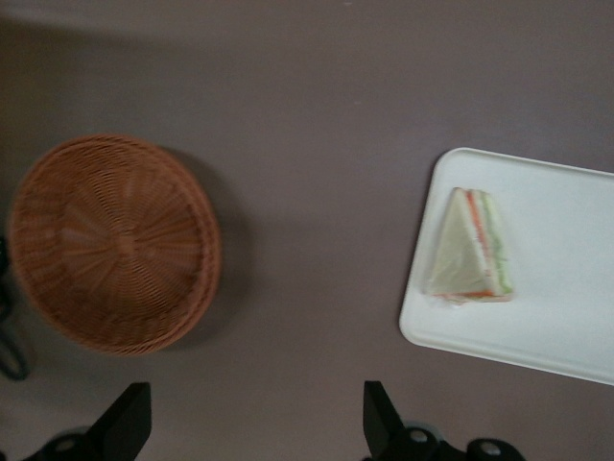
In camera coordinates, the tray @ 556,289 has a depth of 48.2 centimetres.
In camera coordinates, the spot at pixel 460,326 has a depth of 50.0 centimetres.
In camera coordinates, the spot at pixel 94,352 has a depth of 56.5 centimetres.
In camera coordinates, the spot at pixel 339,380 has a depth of 53.0 centimetres.
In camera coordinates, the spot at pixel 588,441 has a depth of 50.3 centimetres.
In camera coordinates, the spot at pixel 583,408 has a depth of 49.8 centimetres.
